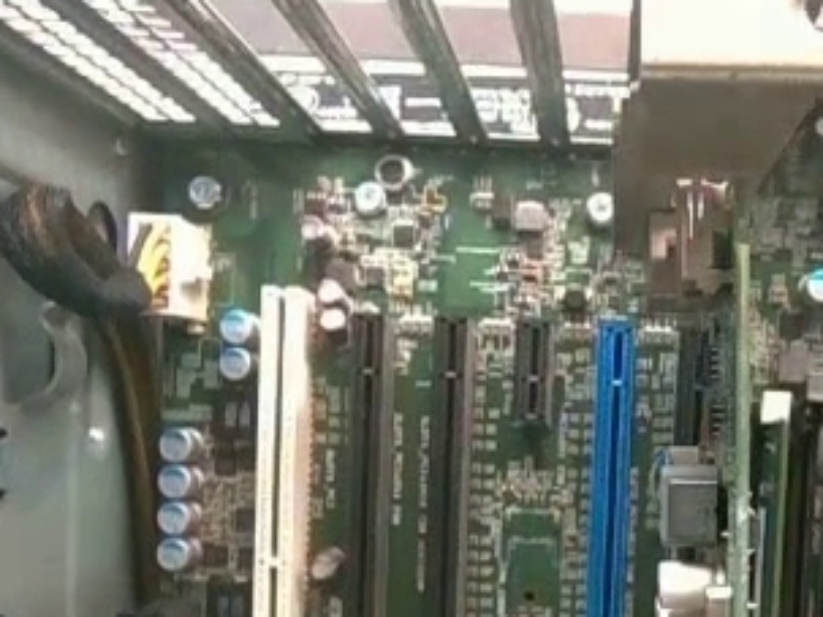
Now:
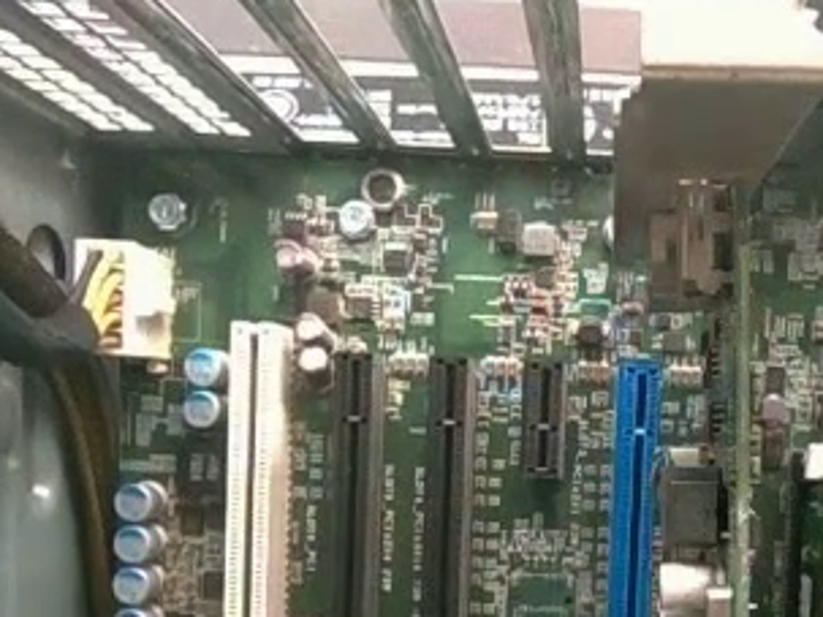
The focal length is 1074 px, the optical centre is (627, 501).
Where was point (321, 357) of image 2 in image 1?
[340, 318]
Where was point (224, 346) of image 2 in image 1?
[254, 309]
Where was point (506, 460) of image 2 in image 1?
[500, 410]
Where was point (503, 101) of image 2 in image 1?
[498, 96]
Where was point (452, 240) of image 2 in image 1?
[453, 217]
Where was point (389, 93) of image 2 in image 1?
[399, 89]
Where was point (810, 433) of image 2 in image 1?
[767, 385]
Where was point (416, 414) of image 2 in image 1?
[422, 369]
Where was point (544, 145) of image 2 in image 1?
[534, 134]
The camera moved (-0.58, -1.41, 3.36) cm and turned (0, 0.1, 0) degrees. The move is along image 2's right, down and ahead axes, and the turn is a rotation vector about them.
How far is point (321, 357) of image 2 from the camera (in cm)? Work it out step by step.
Match in image 1: (340, 318)
Lens distortion: small
With the camera's turn undone = (340, 318) rotated by (0, -0.1, 0) degrees = (338, 318)
Parallax in y = 318 - 357 = -39 px
Pixels from centre = 318 - 501 = -183 px
Depth = (focal length · move down - pixels from centre · move ahead) / parallax = (1074 · (-1.41) - (-183) · 3.36) / (-39) = (-1514.34 - (-614.88)) / (-39) = -899.46 / (-39) = 23.1 cm
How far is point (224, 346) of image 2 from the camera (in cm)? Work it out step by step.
Match in image 1: (254, 309)
Lens distortion: small
With the camera's turn undone = (254, 309) rotated by (0, -0.1, 0) degrees = (252, 309)
Parallax in y = 309 - 346 = -37 px
Pixels from centre = 309 - 501 = -192 px
Depth = (focal length · move down - pixels from centre · move ahead) / parallax = (1074 · (-1.41) - (-192) · 3.36) / (-37) = (-1514.34 - (-645.12)) / (-37) = -869.22 / (-37) = 23.5 cm
